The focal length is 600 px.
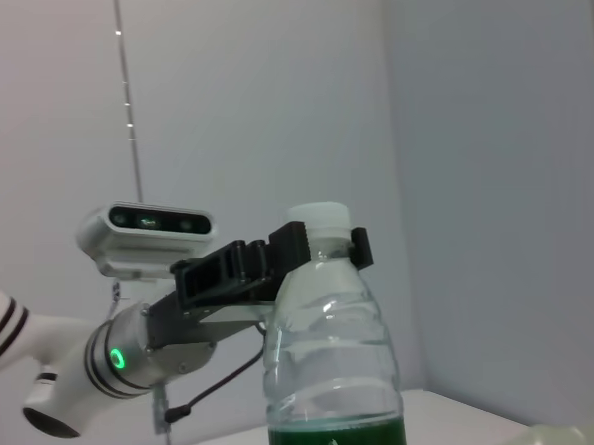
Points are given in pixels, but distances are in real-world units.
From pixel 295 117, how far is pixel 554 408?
0.501 m

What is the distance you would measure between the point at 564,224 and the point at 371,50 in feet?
1.375

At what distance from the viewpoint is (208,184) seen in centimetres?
83.1

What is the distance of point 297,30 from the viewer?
874 mm

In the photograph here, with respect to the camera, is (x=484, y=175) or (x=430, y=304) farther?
(x=430, y=304)

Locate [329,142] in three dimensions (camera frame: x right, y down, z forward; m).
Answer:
(0.048, -0.119, 0.893)

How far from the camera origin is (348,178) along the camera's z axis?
2.969 feet

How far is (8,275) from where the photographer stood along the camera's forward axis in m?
0.749

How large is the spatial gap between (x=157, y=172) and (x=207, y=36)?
200 millimetres

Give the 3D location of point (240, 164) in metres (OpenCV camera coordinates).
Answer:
(-0.079, -0.081, 0.846)

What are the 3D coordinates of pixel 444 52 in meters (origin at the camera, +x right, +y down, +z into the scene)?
(0.190, -0.219, 0.781)

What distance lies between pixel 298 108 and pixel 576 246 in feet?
1.396

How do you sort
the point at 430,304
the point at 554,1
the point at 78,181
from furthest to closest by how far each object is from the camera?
1. the point at 430,304
2. the point at 78,181
3. the point at 554,1

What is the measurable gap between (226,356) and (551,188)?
1.545ft

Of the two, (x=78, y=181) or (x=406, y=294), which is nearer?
(x=78, y=181)

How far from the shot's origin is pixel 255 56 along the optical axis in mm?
854

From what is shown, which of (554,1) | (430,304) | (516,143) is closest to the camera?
(554,1)

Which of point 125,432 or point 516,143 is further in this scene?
point 125,432

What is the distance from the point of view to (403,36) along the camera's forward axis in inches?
34.09

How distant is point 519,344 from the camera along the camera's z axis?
2.394ft

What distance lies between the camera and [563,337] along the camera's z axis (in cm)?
65.9

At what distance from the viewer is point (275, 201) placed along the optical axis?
2.838ft

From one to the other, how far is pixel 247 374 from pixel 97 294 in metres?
0.232
